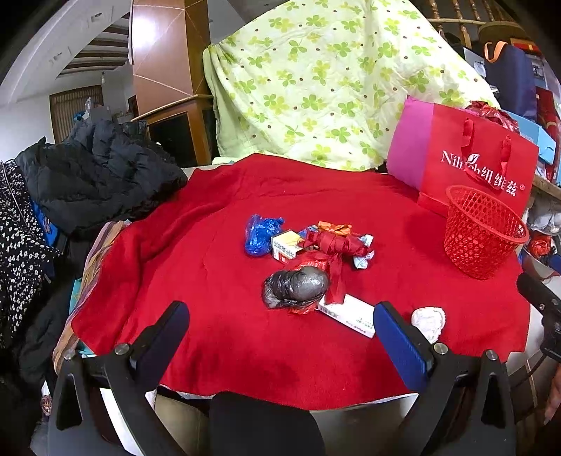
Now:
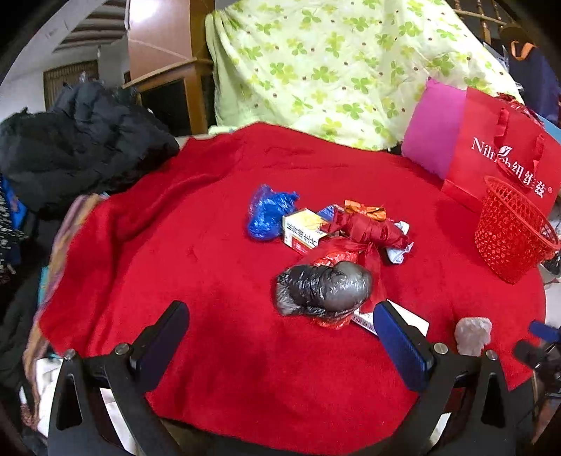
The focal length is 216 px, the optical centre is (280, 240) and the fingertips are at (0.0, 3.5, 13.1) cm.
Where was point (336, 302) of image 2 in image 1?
[301, 294]
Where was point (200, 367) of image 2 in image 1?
[207, 352]
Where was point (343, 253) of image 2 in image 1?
[313, 261]
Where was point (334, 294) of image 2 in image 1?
[299, 287]
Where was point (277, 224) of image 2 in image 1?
[267, 243]
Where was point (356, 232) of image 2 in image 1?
[323, 246]
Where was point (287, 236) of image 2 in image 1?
[275, 252]
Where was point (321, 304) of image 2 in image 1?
[292, 296]
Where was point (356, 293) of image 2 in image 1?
[313, 287]
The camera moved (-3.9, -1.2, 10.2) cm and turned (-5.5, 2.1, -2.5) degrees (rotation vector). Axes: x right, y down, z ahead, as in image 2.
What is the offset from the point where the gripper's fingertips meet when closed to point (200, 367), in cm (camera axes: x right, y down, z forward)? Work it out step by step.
Same point in image 1: (207, 352)
Lens distortion: too large to triangulate
Depth by eye ≈ 21.5 cm
Right of the camera ≈ -9.7 cm
Down from the camera ≈ 15.3 cm
Offset = (right, down, depth) - fingertips = (-9.7, 15.3, 21.5) - (0.0, 3.5, 13.1) = (-9.7, 11.8, 8.4) cm
Between the fingers? no
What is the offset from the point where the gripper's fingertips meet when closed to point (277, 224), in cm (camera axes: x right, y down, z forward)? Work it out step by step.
Same point in image 1: (267, 243)
Lens distortion: small
Corrected for the turn = (267, 243) rotated by (5.5, -2.1, 2.5) degrees = (259, 221)
Shift in x = 259 - 277 = -18 px
Pixels from centre = 259 - 280 = -21 px
Depth = (focal length × move right - pixels from centre × move ahead) / shift = (216 × (-3.9) - (-21) × 10.2) / (-18) = (-842.4 - (-214.2)) / (-18) = -628.2 / (-18) = 34.9 cm
Right of the camera = (x - centre x) × depth / focal length = (277 - 280) × 34.9 / 216 = -0.5 cm
Down from the camera = (y - centre y) × depth / focal length = (224 - 240) × 34.9 / 216 = -2.6 cm
Offset = (right, down, depth) - fingertips = (-0.5, -2.6, 34.9) - (0.0, 3.5, 13.1) = (-0.5, -6.1, 21.8) cm
Between the fingers? no
